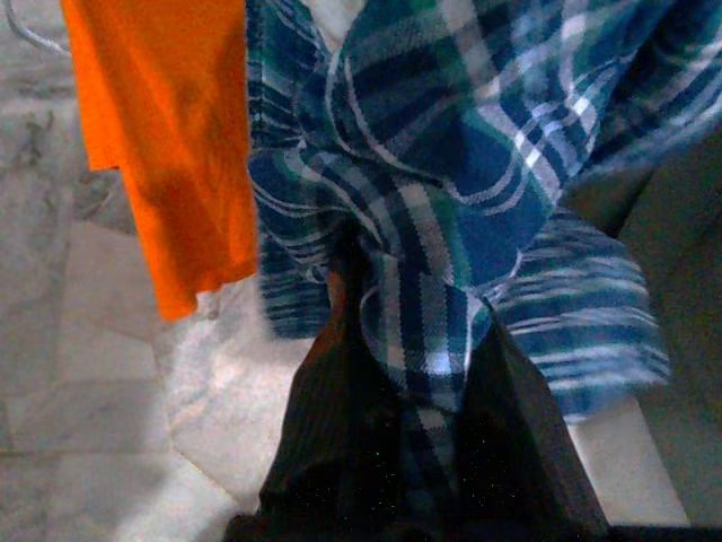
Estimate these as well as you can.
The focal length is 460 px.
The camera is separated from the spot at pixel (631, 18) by 62 mm.
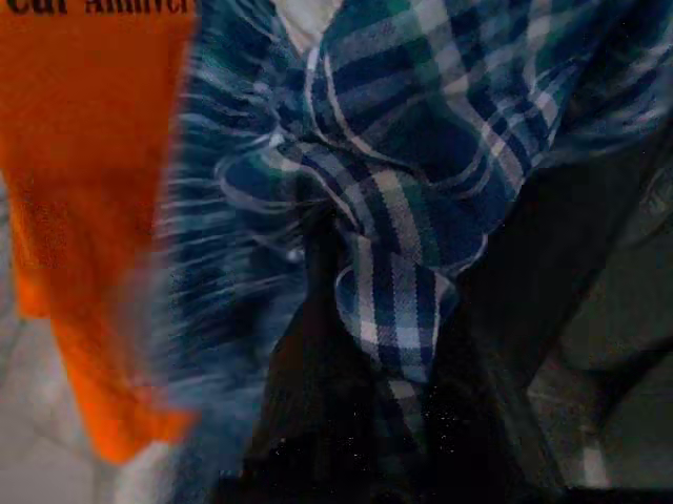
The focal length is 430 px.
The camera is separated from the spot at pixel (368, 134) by 68 mm.
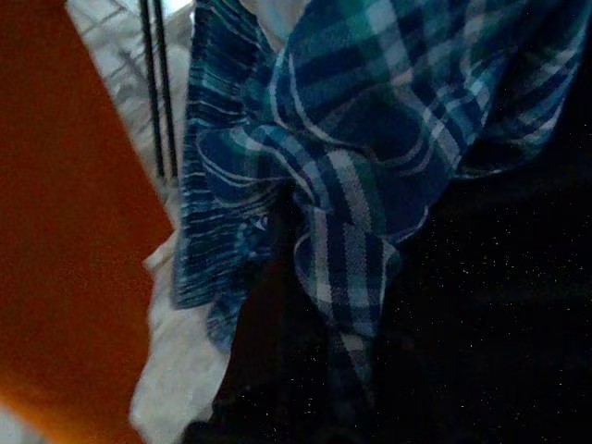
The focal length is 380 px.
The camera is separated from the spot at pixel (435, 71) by 59 mm.
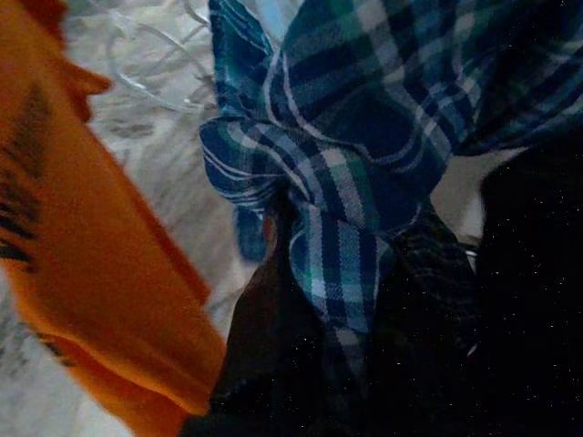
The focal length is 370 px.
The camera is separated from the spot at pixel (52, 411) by 722 mm.
